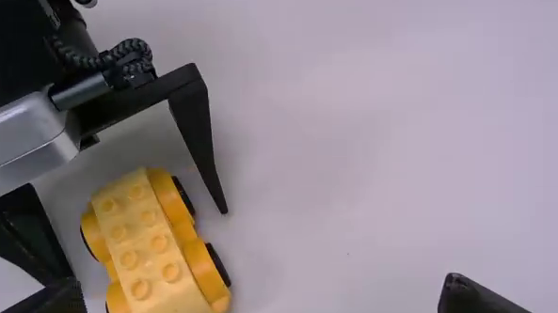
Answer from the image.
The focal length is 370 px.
### The boxy silver-grey block at (12,143) is on the left or the right of the end effector?
left

### Suppose you drive the end effector forward by 6.6 centimeters. Would you still come up short of the boxy silver-grey block at (12,143)?
No

### For pointing straight at the boxy silver-grey block at (12,143), is the needed shift up or down in the camera frame?
up

